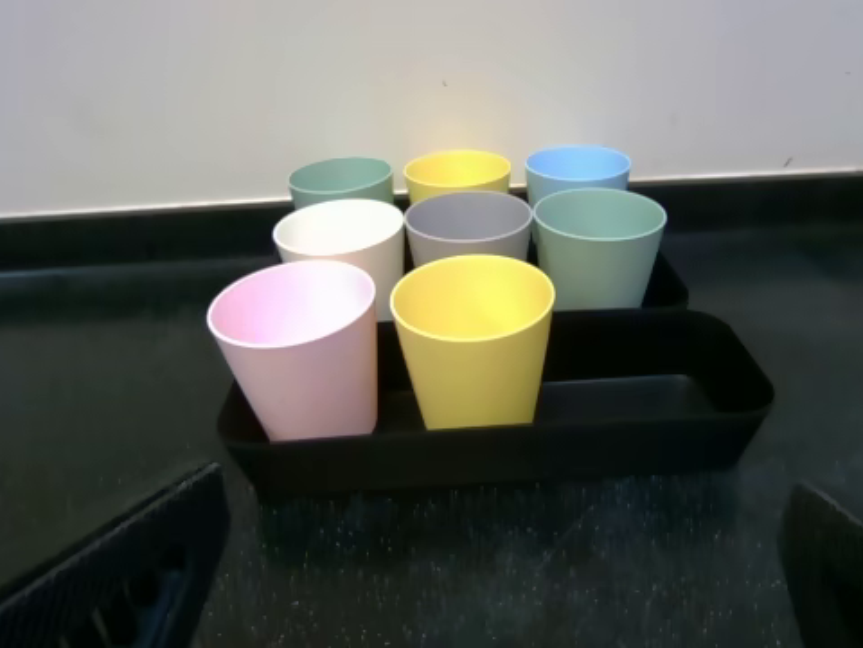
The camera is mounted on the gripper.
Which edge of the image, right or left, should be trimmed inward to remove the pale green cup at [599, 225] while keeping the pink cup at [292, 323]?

Right

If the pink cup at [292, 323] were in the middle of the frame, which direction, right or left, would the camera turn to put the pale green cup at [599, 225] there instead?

Right

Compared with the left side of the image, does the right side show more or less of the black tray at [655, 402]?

More

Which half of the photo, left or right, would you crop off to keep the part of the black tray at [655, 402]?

Left

